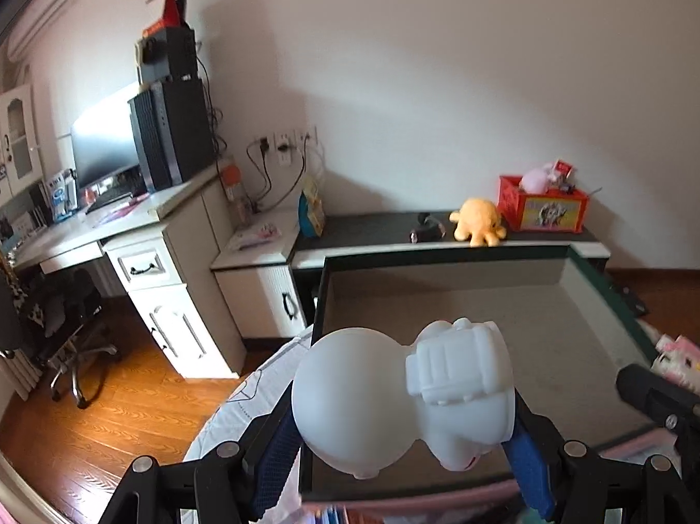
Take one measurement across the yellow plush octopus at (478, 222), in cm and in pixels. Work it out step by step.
Real span ≈ 17.8 cm
Endpoints: (453, 230), (502, 216)
Span in pixels = √((502 - 453)² + (230 - 216)²) = 51 px
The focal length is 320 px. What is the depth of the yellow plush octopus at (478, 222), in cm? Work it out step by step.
Depth = focal length · real span / span in pixels = 320 · 17.8 / 51 = 111.7 cm
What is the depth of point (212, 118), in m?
0.958
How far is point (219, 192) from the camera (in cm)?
100.5
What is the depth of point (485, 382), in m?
0.082
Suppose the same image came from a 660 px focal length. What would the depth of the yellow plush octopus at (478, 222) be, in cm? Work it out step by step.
Depth = focal length · real span / span in pixels = 660 · 17.8 / 51 = 230.4 cm
